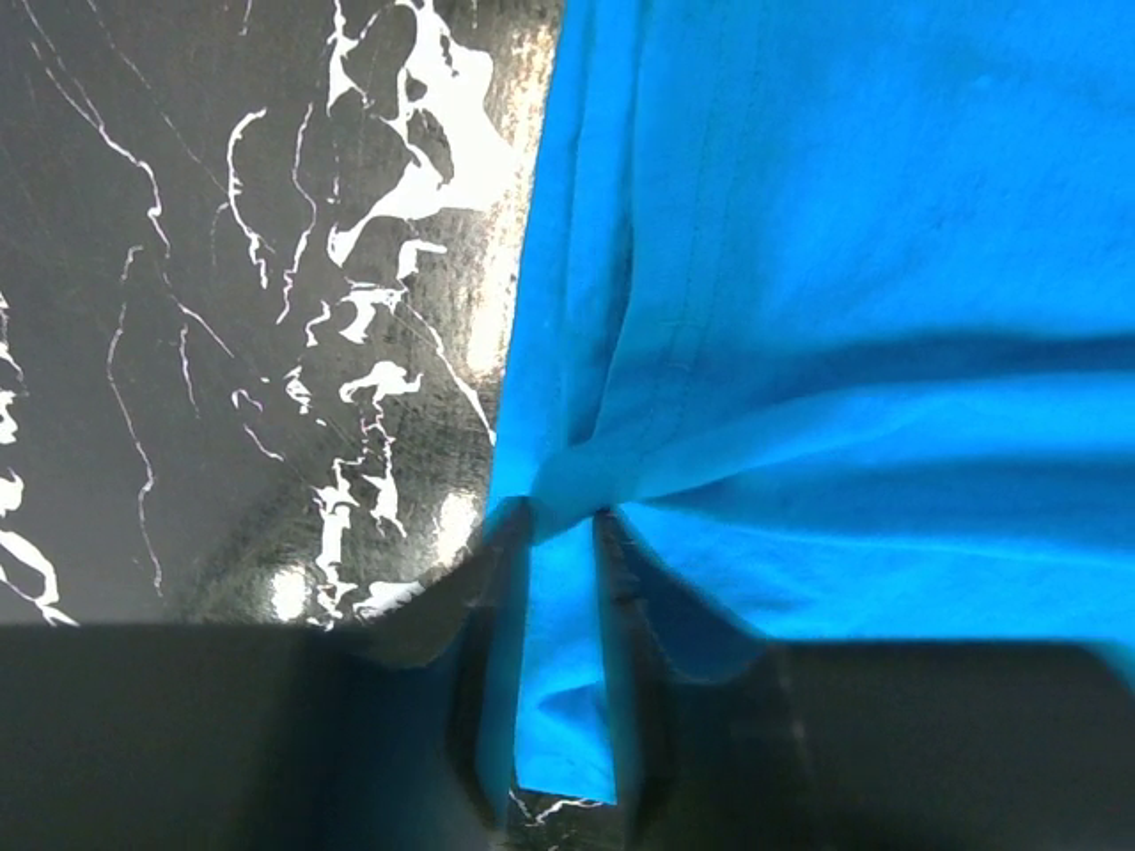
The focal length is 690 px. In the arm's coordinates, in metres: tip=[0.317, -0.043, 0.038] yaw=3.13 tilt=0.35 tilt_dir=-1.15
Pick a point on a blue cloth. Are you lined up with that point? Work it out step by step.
Blue cloth: at (825, 332)
Going straight down, the gripper lands at: (567, 497)
Error right in the image: about 0.050 m
Error up in the image: about 0.040 m
Image right, in the arm's axes = (cos(yaw), sin(yaw)) = (cos(3.13), sin(3.13)) = (-1.000, 0.012)
Image up, in the arm's axes = (-sin(yaw), cos(yaw)) = (-0.012, -1.000)
Move = error right * image right + error up * image up = 0.050 * (-1.000, 0.012) + 0.040 * (-0.012, -1.000) = (-0.050, -0.039) m
Target = tip + move = (0.317, -0.043) + (-0.050, -0.039) = (0.267, -0.082) m
Length of the move = sqrt((-0.050)^2 + (-0.039)^2) = 0.063 m
Lined up (within 0.02 m)? 0.063 >= 0.02, so no
